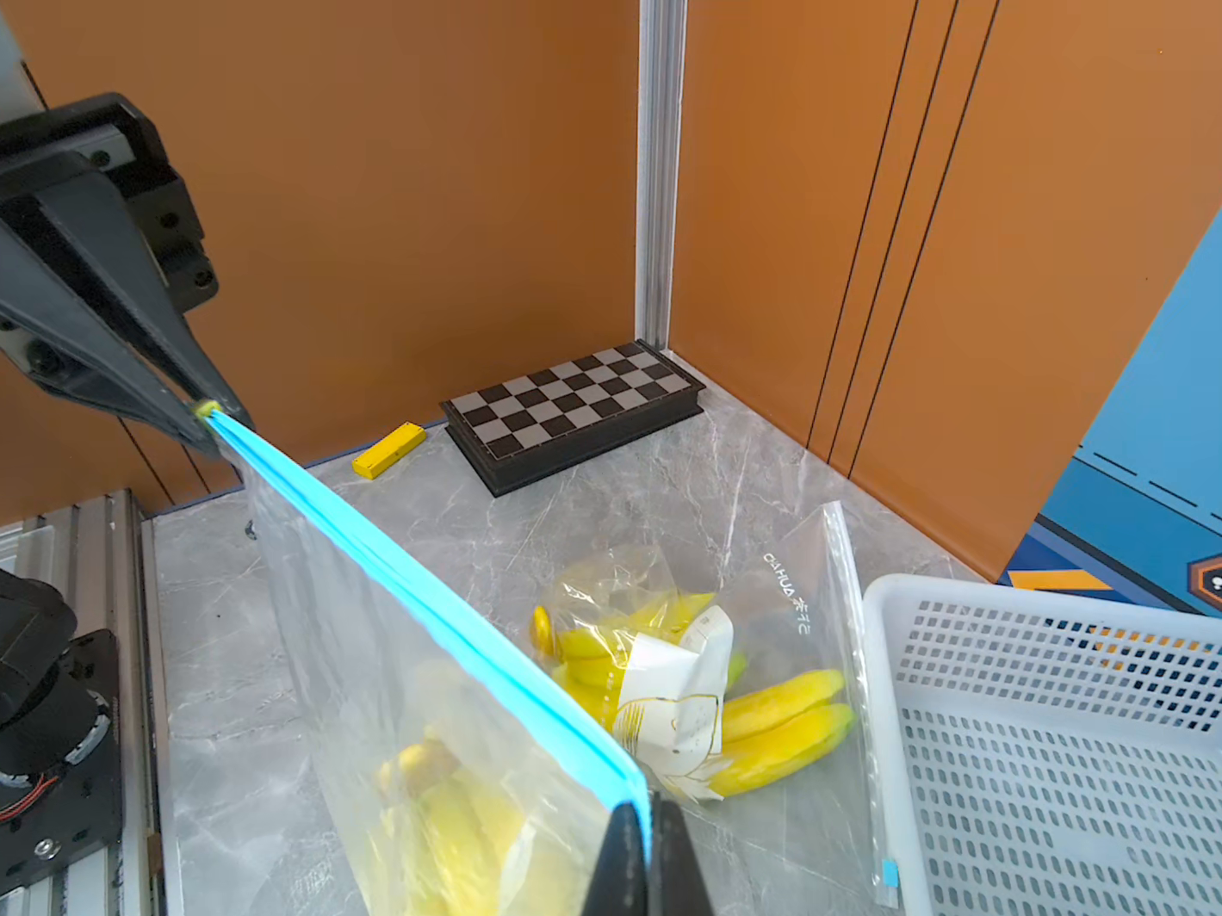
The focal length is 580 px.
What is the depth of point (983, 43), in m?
0.47
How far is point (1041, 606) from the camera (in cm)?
44.6
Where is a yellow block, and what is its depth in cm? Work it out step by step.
Position in the image: (388, 449)
Endpoints: (357, 473), (422, 427)
Size in pixels = sqrt((422 - 357)^2 + (473 - 427)^2) = 80 px
Real size: about 9.3 cm
Depth = focal length * real size / size in pixels = 580 * 9.3 / 80 = 67.4 cm
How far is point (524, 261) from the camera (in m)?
0.79
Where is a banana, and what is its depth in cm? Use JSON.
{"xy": [756, 712], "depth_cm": 44.8}
